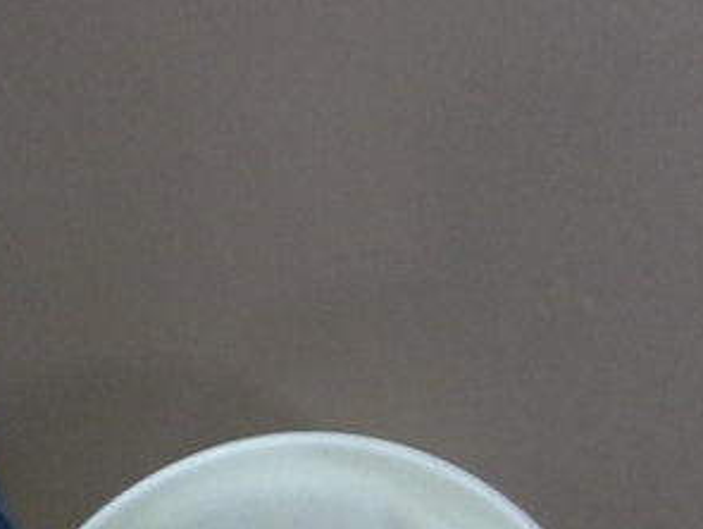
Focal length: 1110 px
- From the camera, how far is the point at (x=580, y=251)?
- Around 10.7 inches
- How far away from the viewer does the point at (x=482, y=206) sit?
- Around 10.6 inches
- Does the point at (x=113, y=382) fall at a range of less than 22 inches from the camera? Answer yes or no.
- Yes
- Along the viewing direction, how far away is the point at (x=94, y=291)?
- Around 10.0 inches
